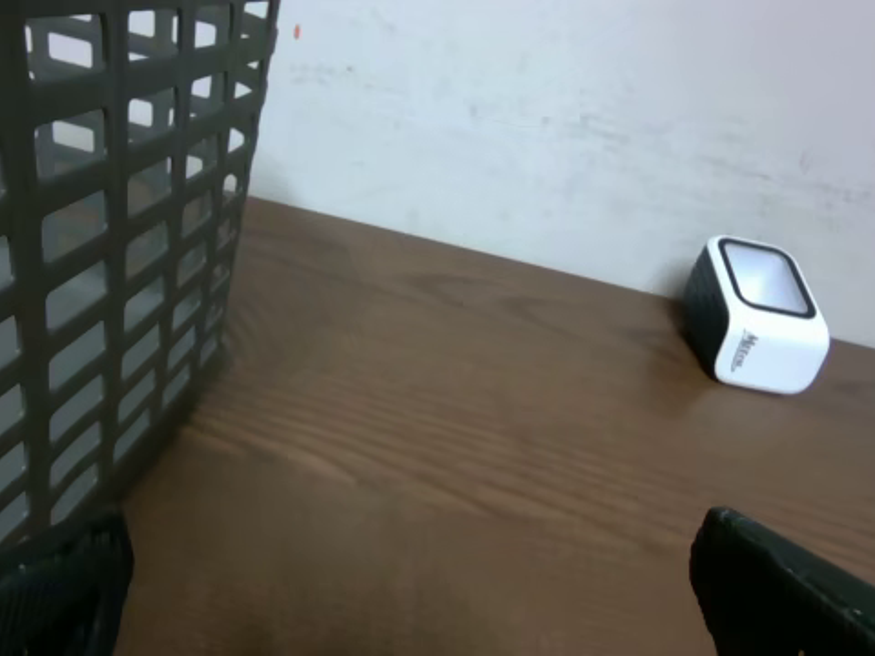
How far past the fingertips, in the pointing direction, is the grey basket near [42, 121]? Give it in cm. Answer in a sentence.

Only counting the approach direction, the grey basket near [42, 121] is forward of the fingertip plane by 6.7 cm.

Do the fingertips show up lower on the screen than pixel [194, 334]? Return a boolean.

True.

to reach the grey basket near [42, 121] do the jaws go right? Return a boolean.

False

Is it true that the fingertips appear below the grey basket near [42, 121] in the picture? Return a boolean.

True.

